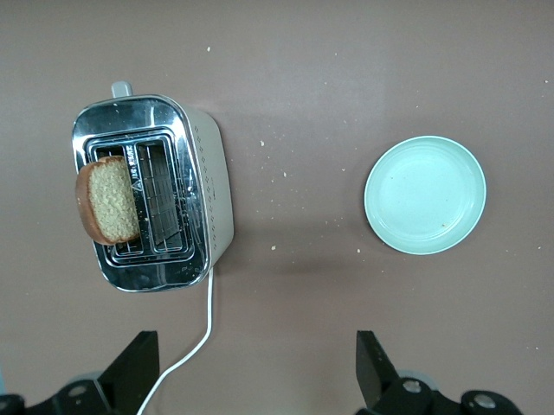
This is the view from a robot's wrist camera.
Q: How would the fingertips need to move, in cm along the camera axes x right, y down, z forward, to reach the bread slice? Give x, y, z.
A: -19.7, -8.9, 22.6
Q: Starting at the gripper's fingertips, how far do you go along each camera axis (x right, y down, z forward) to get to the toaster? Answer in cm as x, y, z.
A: -12.3, -14.5, 23.7
